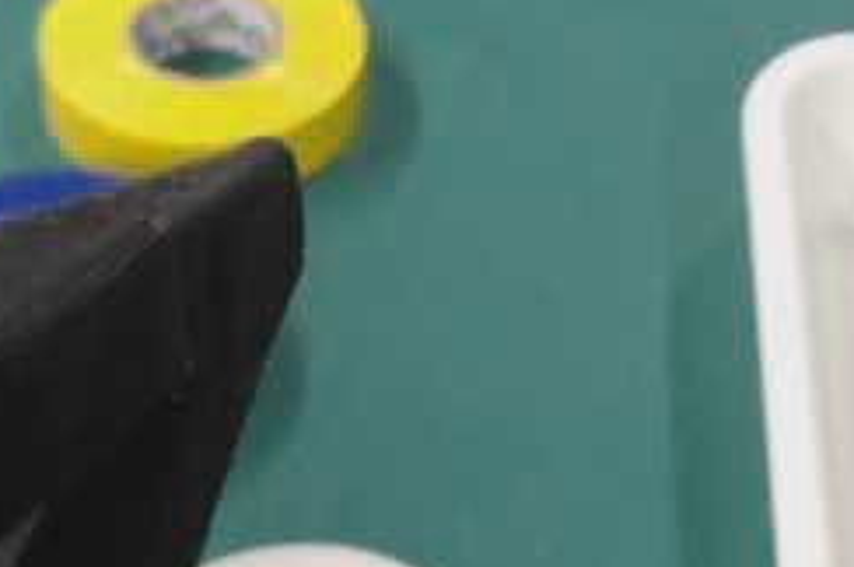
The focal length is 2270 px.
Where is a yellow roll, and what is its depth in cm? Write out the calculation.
Position in the image: (197, 43)
Endpoints: (39, 50), (365, 56)
Size in the image = √((365 - 39)² + (56 - 50)²) = 326 px
Physical size ≈ 7.1 cm
Depth = focal length · physical size / size in the image = 2270 · 7.1 / 326 = 49.4 cm
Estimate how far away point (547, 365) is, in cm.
47.6
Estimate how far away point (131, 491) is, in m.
0.131
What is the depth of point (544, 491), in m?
0.451
